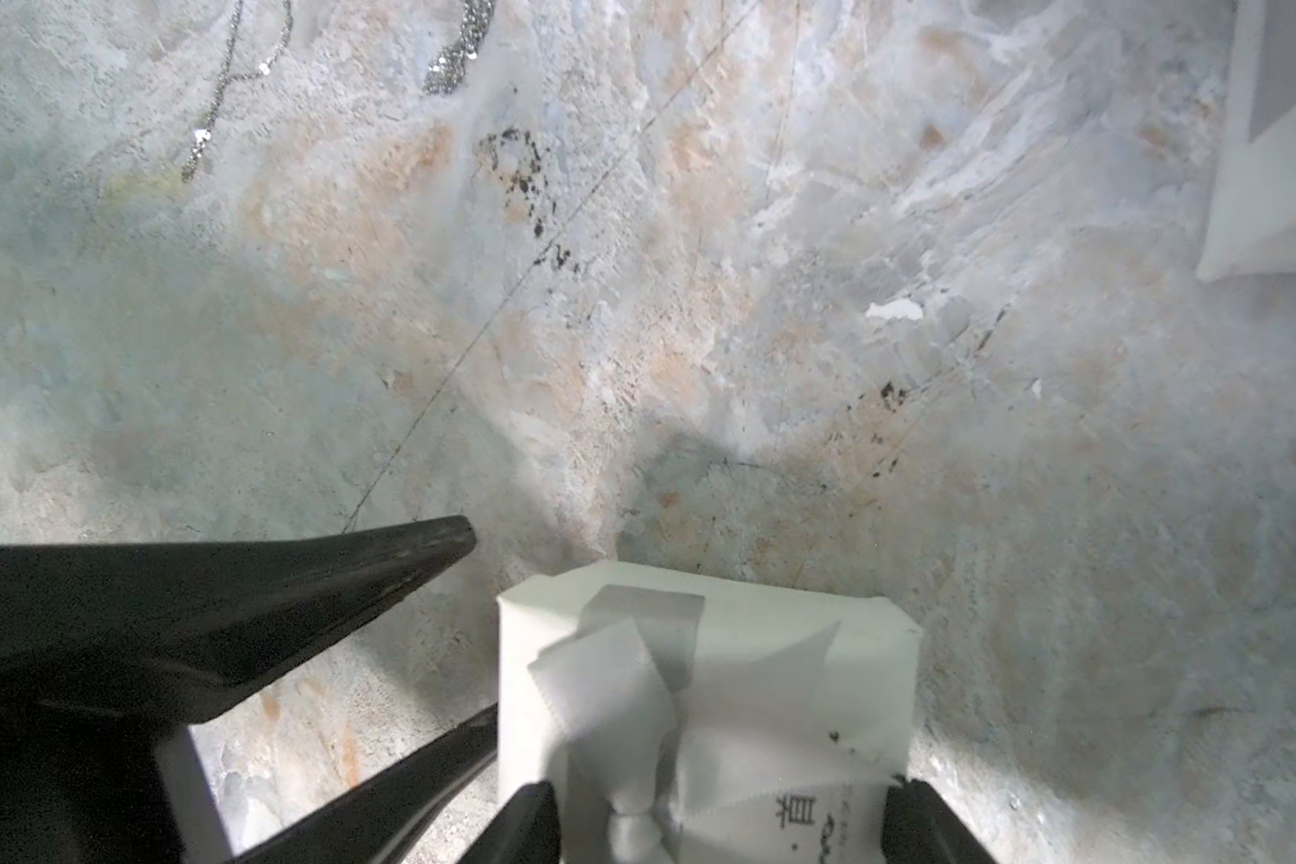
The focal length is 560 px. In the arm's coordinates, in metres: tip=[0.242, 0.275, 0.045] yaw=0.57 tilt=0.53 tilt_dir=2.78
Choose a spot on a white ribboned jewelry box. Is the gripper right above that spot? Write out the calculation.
White ribboned jewelry box: at (783, 861)
Going straight down, the gripper lands at: (714, 816)
Error right in the image ≈ 0.012 m
Error up in the image ≈ -0.004 m
Image right, in the arm's axes = (cos(yaw), sin(yaw)) = (cos(0.57), sin(0.57)) = (0.842, 0.540)
Image up, in the arm's axes = (-sin(yaw), cos(yaw)) = (-0.540, 0.842)
Move = error right × image right + error up × image up = 0.012 × (0.842, 0.540) + (-0.004) × (-0.540, 0.842) = (0.012, 0.003) m
Target = tip + move = (0.242, 0.275) + (0.012, 0.003) = (0.254, 0.278) m
Length of the move = √(0.012² + 0.003²) = 0.012 m
Lined up (within 0.02 m)? 0.012 < 0.02, so yes
